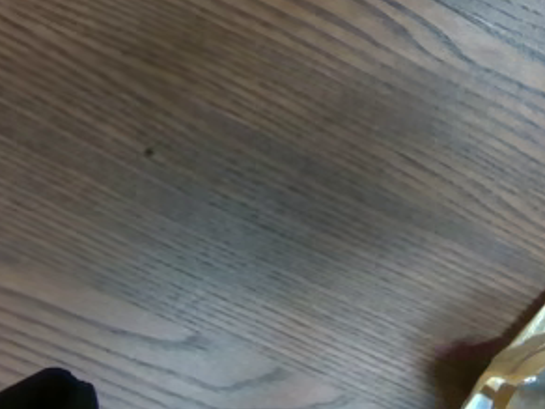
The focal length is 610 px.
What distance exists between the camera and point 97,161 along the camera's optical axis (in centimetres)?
24.8

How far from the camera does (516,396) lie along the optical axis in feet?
0.723

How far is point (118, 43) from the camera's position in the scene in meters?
0.233

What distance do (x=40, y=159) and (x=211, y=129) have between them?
68 millimetres

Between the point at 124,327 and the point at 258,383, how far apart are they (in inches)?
2.41

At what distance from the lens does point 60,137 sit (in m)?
0.247

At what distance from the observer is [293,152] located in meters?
0.235

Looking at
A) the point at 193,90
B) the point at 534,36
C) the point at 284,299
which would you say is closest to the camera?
the point at 534,36

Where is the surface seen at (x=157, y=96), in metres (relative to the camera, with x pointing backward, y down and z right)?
(-0.236, -0.041, -0.042)

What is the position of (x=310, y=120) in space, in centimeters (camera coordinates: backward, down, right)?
(-23.0, -3.2, 1.5)

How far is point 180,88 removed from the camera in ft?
0.768

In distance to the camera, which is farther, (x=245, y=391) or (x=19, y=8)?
(x=245, y=391)

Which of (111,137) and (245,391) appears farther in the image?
(245,391)

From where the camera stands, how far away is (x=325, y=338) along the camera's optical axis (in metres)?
0.257

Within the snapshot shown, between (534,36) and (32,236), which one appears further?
(32,236)

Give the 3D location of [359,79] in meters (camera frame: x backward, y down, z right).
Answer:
(-0.222, -0.046, 0.033)

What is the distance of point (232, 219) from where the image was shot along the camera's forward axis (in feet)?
0.810

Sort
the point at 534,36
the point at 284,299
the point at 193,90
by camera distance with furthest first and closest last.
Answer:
the point at 284,299 → the point at 193,90 → the point at 534,36

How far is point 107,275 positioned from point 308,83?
4.52 inches

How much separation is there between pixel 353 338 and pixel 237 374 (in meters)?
0.053

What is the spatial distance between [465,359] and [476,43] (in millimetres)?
131

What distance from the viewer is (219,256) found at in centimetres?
25.2

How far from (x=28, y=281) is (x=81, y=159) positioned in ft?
0.192
